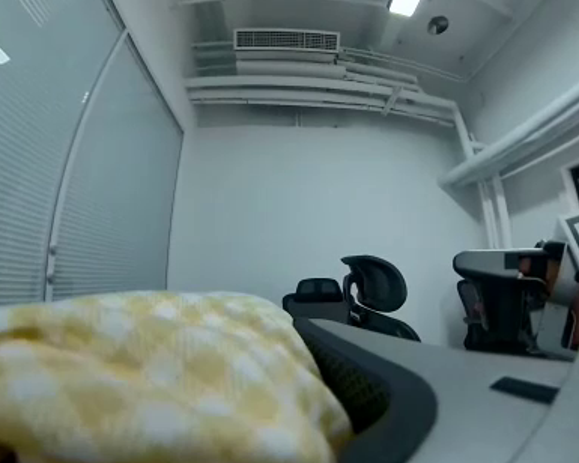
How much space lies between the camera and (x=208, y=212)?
1.954 metres

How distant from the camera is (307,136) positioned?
7.499 ft

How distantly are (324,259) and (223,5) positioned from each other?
2.509 m

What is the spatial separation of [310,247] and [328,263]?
219 millimetres

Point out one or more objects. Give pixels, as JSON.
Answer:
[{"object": "clothing", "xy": [139, 415]}]

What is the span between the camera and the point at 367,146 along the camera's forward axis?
2.326m

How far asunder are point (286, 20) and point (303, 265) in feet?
7.943

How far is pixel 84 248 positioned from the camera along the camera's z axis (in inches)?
31.33

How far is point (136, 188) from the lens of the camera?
120.1 cm

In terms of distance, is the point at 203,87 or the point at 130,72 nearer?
the point at 130,72

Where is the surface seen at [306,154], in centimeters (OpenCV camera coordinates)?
(17.4, -78.9, 223.1)

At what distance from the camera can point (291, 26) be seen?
1.799 metres

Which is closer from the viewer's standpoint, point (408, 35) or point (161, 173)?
point (161, 173)

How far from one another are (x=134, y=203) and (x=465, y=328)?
3.130m

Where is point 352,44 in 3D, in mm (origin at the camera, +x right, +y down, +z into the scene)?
(726, -2034, 1991)

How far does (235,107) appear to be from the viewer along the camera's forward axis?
7.539 feet

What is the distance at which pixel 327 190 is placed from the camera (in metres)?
2.165

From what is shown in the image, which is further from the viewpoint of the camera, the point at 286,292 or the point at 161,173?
the point at 286,292
